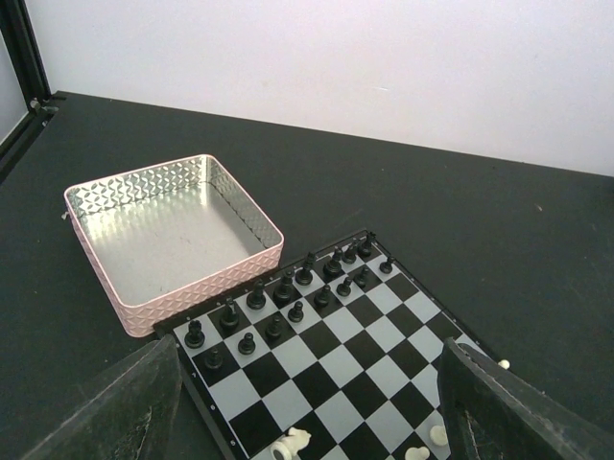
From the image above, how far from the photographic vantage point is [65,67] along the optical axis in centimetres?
58.9

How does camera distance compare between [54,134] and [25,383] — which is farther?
[54,134]

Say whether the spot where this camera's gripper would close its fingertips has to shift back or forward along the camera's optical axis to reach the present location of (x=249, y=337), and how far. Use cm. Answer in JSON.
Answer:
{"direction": "forward", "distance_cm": 23.1}

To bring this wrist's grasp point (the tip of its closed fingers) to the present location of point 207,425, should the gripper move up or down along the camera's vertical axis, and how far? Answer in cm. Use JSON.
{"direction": "down", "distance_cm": 11.8}

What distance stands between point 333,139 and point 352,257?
0.29 metres

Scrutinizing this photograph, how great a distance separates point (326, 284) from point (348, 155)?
0.30 m

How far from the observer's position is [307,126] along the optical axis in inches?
27.54

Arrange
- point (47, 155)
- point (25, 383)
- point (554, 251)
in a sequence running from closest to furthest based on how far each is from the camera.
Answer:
point (25, 383)
point (47, 155)
point (554, 251)

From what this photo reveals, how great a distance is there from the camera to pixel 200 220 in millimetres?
453

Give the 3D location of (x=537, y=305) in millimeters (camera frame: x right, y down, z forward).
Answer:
(298, 94, 484)

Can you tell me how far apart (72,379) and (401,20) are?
626mm

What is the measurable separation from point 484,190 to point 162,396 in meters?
0.67

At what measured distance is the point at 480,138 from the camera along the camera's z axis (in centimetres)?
75.0

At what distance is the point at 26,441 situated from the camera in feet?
0.17

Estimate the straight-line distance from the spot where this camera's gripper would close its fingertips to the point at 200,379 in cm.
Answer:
25.3

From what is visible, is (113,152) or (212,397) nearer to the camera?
(212,397)

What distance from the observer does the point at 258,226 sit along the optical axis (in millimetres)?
436

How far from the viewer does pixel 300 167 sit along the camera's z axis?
58.4 centimetres

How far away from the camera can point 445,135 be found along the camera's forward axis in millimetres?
738

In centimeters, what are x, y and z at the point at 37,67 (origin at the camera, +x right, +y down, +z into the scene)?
(-41.9, -25.6, 57.6)

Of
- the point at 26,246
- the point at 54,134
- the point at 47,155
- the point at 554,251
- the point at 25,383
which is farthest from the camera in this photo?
the point at 554,251

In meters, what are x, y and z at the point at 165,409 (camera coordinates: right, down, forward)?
(-0.033, 0.041, 0.087)

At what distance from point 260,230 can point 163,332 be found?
15.5 centimetres

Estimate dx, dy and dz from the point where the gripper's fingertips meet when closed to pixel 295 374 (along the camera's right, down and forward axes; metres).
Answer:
(-0.012, 0.093, 0.239)

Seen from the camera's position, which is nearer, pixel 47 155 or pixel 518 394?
pixel 518 394

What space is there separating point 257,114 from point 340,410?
20.61 inches

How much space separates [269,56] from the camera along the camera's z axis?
23.71 inches
